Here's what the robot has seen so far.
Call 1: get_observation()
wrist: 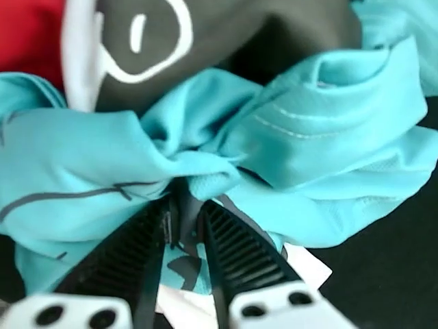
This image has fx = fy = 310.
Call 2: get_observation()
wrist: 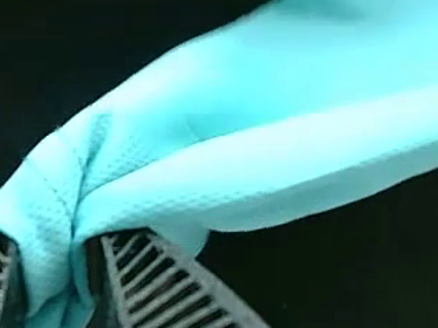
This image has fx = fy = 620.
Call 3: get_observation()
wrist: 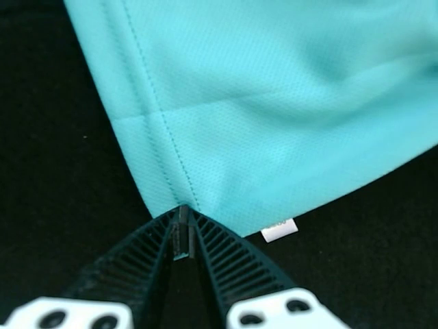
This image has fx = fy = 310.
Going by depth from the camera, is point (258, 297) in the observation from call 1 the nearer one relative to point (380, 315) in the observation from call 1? yes
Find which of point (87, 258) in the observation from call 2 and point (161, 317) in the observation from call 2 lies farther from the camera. Point (87, 258) in the observation from call 2 is further away.
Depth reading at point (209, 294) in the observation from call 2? Around 100 millimeters.
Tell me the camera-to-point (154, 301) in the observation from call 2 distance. The camera is 100 millimeters from point (154, 301) in the observation from call 2.
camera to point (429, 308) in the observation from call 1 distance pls Estimated at 209 millimeters.
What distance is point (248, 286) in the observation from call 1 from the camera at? 84 millimeters.
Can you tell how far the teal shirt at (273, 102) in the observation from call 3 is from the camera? Its depth is about 138 millimeters.
